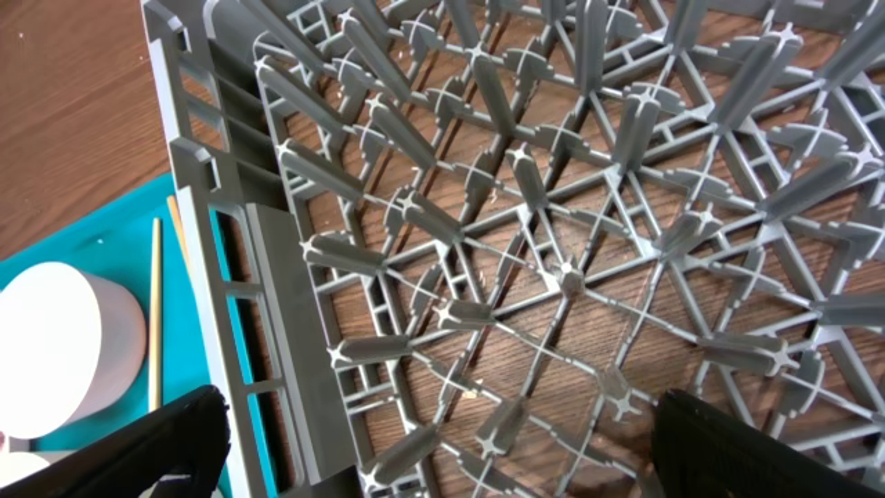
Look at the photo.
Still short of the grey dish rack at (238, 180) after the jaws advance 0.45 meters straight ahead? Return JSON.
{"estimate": false}
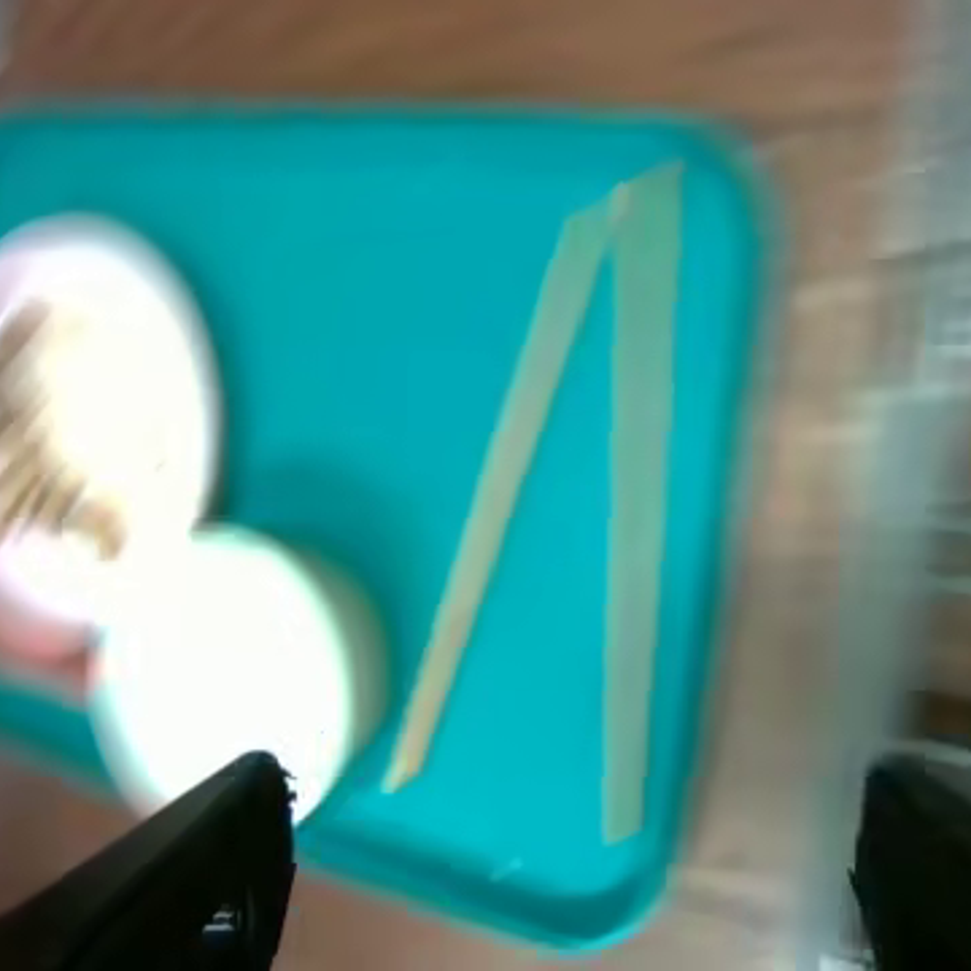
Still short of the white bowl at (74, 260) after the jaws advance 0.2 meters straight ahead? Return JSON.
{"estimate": true}
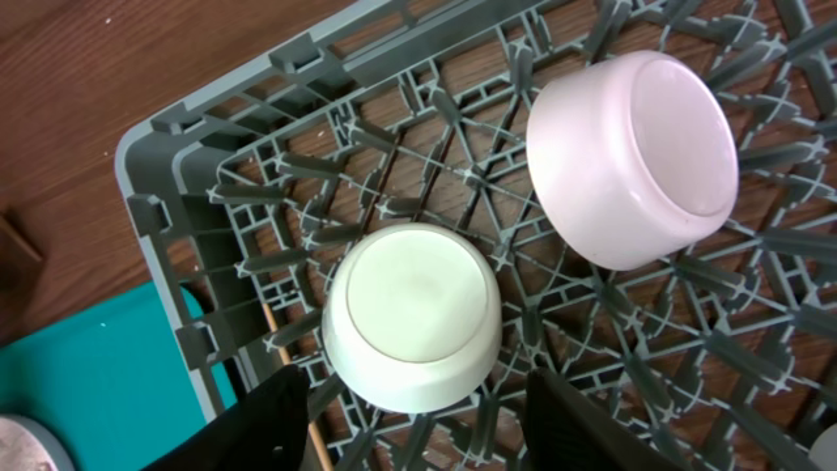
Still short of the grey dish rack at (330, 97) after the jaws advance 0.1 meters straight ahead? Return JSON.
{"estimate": true}
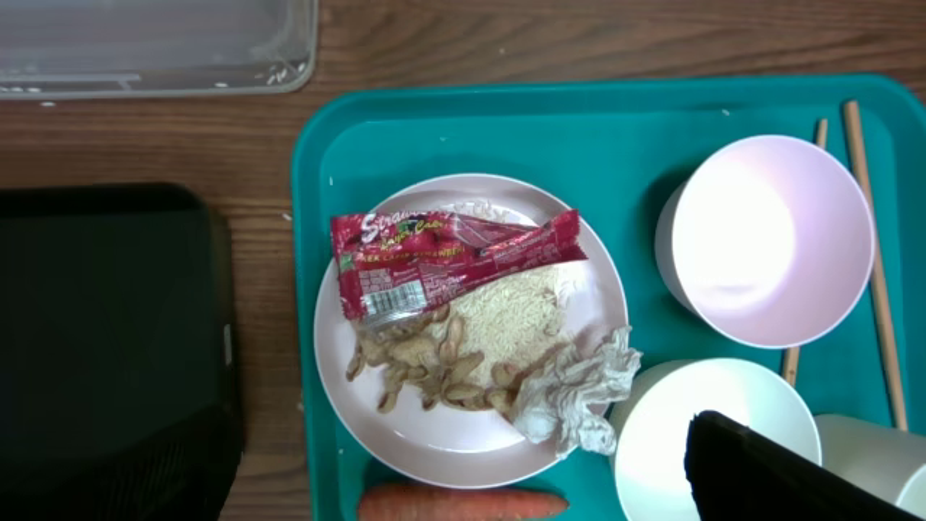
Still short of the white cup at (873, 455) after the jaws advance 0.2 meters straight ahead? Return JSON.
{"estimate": false}
